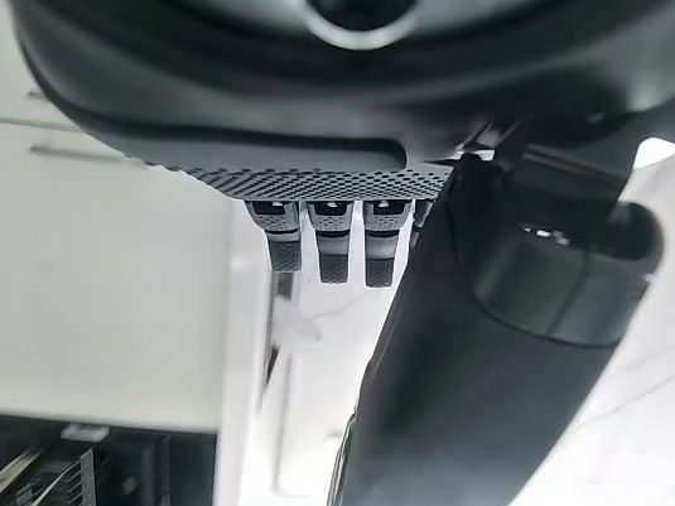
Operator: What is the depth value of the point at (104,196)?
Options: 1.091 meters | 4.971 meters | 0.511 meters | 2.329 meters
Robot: 0.511 meters
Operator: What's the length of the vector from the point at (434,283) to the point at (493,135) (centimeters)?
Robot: 2.5 centimeters
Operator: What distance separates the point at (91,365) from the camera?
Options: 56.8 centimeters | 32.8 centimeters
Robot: 56.8 centimeters
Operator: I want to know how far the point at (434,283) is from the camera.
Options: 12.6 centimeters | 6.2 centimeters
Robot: 6.2 centimeters
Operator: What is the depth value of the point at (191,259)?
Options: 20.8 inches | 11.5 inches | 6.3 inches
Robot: 20.8 inches
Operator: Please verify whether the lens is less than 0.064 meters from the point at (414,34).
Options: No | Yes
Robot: Yes
